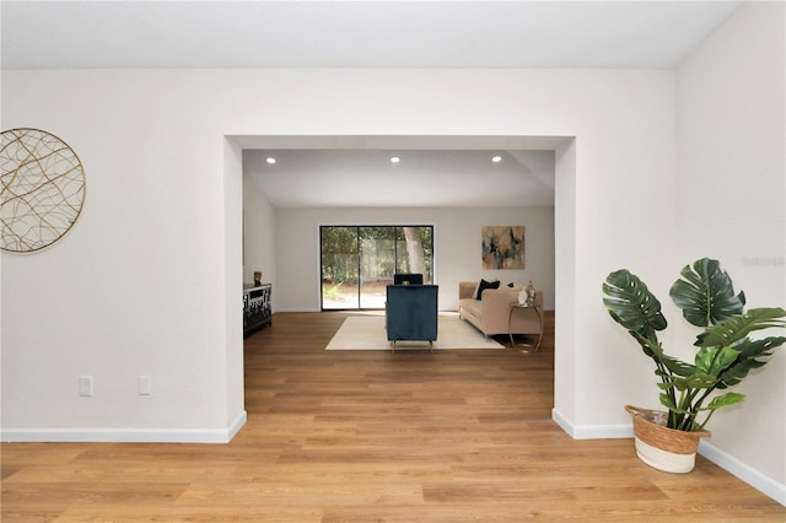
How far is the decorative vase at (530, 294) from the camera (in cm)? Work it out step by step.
Edges: (530, 280), (531, 306)
Physical size ~ 35.3 cm
Size in pixels = sqrt((531 - 530)**2 + (306 - 280)**2) = 26 px
Focal length ~ 370 px
Distance from the camera = focal length * physical size / size in pixels = 370 * 35.3 / 26 = 502.3 cm
